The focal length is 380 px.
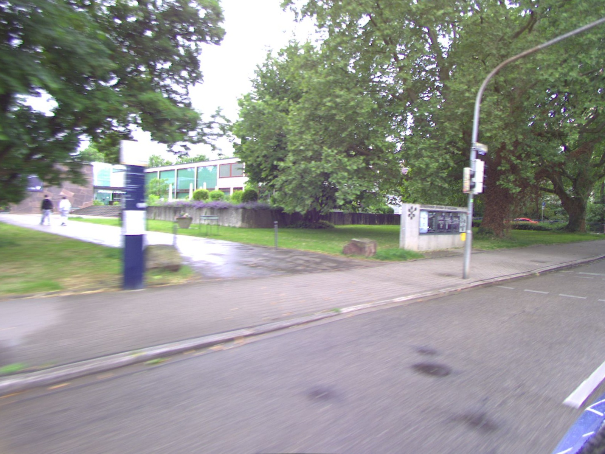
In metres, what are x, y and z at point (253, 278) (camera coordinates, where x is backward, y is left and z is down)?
(-8.40, 1.10, 1.10)

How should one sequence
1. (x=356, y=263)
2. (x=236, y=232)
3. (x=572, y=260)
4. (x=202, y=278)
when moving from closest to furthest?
1. (x=202, y=278)
2. (x=356, y=263)
3. (x=572, y=260)
4. (x=236, y=232)

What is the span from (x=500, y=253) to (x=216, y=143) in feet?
39.8

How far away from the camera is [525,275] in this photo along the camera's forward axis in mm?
11263

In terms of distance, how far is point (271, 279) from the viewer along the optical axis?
8.32 meters

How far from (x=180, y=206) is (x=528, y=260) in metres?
26.9

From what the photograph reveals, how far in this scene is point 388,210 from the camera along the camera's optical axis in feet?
149

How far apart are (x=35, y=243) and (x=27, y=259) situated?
3936 mm

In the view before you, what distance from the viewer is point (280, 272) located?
9.37 m

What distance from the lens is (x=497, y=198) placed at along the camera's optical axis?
71.7 ft

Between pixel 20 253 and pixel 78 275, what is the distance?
3288 millimetres

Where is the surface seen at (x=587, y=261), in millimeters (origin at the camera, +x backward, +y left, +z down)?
(-15684, -11750, 1366)

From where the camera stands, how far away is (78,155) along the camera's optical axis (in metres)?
10.6

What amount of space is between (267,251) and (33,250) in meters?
6.87

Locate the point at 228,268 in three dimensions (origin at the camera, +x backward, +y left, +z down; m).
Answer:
(-9.36, 1.86, 1.00)

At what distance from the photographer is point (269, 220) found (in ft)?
96.7

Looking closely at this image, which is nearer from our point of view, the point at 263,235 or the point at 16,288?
the point at 16,288

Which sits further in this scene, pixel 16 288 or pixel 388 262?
pixel 388 262

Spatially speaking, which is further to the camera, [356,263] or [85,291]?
[356,263]

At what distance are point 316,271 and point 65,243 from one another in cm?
835

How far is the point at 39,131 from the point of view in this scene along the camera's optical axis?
1013 centimetres

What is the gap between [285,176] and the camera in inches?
756

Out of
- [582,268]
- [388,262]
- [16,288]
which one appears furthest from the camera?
[582,268]
